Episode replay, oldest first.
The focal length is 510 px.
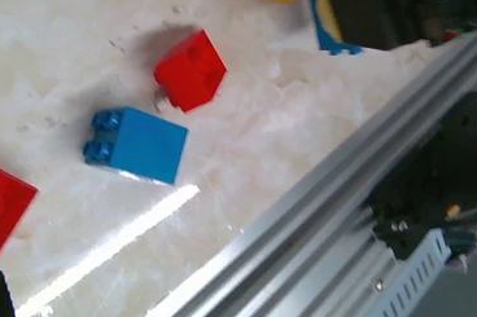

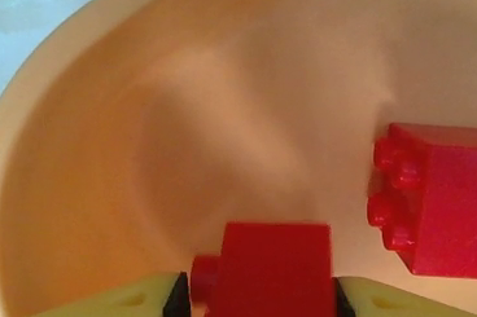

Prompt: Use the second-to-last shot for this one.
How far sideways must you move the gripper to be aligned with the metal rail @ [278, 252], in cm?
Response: 1.3 right

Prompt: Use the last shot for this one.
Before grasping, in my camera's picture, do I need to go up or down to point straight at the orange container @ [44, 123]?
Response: up

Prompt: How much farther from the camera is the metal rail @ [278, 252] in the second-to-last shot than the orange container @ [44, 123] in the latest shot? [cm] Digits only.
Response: 27.2

